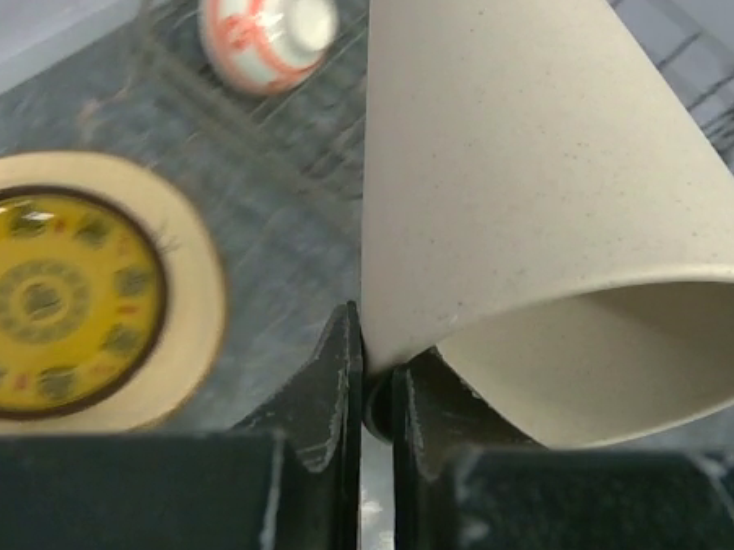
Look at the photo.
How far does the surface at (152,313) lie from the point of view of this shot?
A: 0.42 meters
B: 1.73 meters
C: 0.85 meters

A

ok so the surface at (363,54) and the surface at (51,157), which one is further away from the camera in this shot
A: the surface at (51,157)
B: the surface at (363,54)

B

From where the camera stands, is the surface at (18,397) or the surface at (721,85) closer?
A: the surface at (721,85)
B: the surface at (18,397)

B

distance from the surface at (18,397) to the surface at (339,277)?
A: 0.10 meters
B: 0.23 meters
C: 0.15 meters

B

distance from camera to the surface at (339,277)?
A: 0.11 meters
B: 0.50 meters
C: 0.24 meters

B

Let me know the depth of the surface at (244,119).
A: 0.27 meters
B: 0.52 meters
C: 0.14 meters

B

